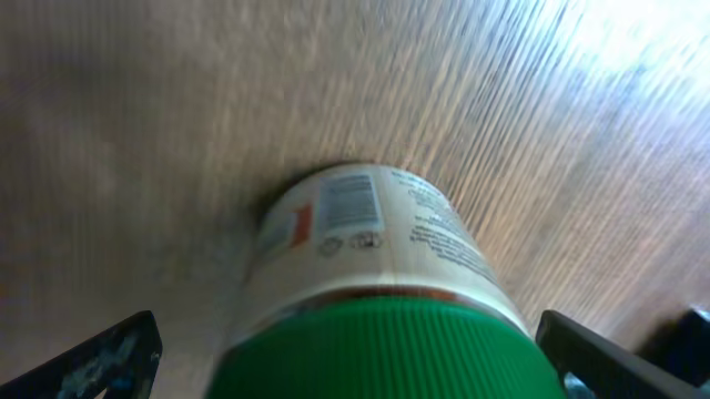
[INFO] end effector tip to the container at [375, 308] distance: 4.5 cm
